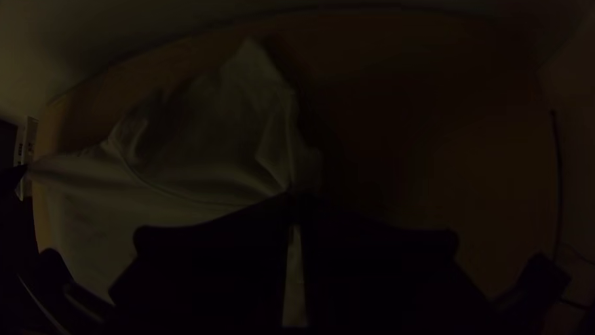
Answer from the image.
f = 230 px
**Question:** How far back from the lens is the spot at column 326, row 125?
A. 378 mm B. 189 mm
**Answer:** B.

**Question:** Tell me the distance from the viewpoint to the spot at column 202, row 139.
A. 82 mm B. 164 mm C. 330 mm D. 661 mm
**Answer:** B.

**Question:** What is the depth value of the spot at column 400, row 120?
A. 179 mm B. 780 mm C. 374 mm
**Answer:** A.

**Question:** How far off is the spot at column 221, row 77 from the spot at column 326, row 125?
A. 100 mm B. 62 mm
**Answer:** A.

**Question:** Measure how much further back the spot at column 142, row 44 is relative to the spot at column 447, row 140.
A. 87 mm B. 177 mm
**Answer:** A.

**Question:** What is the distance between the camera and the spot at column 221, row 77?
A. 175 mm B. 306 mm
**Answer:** A.

